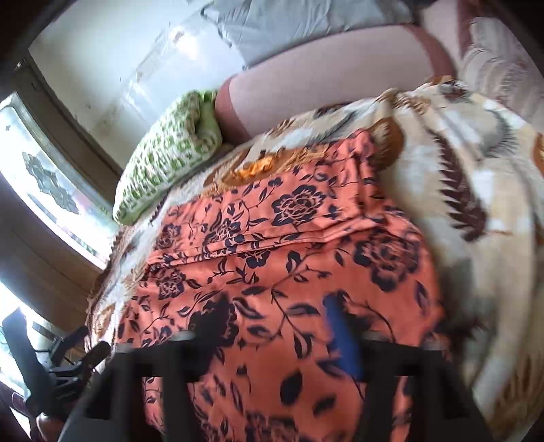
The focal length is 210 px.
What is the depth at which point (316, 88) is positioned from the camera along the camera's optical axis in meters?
0.458

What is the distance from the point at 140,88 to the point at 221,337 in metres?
1.169

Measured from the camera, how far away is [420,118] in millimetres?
260

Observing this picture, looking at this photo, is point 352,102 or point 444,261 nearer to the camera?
point 444,261

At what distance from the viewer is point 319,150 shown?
0.333 meters

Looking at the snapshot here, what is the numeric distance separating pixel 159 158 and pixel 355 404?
706 millimetres

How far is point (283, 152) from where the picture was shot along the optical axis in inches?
15.05

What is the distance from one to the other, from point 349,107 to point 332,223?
1.246 feet

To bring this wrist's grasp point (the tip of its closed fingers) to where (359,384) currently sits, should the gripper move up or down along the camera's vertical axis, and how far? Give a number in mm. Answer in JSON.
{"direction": "down", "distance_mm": 73}

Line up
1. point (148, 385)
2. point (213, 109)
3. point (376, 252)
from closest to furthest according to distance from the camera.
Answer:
point (376, 252) < point (148, 385) < point (213, 109)

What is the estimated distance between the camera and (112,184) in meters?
0.960

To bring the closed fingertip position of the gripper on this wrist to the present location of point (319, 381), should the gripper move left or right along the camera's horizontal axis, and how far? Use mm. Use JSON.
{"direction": "right", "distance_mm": 34}

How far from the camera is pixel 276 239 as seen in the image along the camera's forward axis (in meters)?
0.252

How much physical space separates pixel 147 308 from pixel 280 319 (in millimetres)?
242

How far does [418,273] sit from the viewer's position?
0.144 metres

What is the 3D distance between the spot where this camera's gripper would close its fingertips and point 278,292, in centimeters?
7.3

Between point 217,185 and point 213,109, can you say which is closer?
point 217,185

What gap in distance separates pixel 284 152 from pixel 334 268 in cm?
27.7

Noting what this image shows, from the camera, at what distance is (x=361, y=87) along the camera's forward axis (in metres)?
0.420

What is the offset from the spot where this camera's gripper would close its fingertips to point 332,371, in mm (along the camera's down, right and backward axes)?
(68, 44, -8)

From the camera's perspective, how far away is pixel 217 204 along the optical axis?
0.373 meters

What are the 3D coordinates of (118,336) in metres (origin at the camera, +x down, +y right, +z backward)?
(0.175, -0.282, -0.267)

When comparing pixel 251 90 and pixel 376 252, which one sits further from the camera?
pixel 251 90

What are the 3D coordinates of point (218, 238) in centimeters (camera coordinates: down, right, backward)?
(-0.1, -8.4, -30.5)

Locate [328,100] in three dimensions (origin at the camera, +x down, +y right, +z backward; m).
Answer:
(-0.379, 0.147, -0.470)

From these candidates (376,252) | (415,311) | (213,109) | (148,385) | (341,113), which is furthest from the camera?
(213,109)

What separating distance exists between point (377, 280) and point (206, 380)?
198 millimetres
